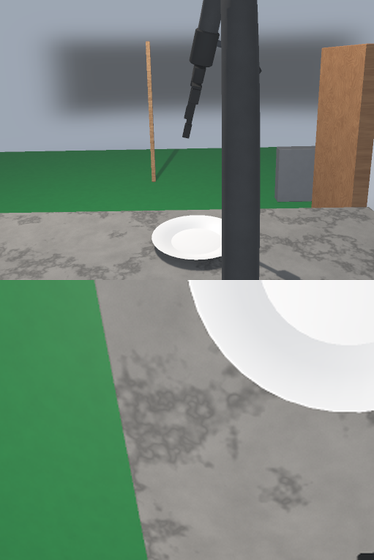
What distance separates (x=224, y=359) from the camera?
45.9cm

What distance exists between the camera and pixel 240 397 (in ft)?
1.552

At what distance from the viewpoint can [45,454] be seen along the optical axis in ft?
6.006

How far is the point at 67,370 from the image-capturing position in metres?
1.639
